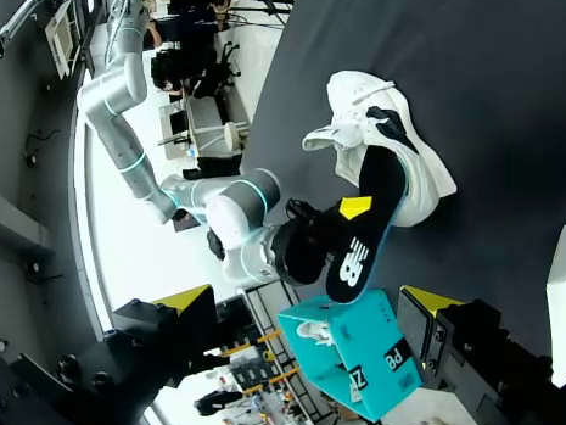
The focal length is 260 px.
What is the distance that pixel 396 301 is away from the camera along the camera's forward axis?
488 millimetres

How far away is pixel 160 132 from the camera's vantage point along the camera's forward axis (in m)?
3.528

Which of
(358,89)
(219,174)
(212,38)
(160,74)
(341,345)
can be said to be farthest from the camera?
(212,38)

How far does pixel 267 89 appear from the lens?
73.9cm

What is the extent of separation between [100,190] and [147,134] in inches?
44.46

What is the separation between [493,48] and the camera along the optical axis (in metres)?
0.177

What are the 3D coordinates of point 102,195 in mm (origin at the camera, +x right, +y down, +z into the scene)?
(-2576, -186, 3002)

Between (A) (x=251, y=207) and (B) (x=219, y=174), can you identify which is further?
(B) (x=219, y=174)

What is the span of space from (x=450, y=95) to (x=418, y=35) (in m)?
0.103

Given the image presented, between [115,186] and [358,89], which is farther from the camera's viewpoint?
[115,186]

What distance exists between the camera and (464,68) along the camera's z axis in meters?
0.227

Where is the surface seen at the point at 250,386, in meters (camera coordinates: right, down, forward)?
(-0.414, 1.967, 2.409)

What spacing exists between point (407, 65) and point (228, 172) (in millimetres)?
2045

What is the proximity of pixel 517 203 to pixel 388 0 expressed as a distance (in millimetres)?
354

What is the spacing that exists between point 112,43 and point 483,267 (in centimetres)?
97.2

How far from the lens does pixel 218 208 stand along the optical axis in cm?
50.5

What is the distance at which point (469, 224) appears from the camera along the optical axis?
29.5cm

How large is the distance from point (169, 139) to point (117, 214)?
129.1 centimetres

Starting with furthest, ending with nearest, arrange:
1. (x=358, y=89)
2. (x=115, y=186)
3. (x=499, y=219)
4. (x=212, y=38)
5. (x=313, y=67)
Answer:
(x=212, y=38)
(x=115, y=186)
(x=313, y=67)
(x=358, y=89)
(x=499, y=219)

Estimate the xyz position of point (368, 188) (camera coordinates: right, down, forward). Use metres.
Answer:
(0.113, -0.032, 0.327)

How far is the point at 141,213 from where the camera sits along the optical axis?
123.39 inches

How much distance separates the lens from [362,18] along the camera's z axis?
1.104 feet
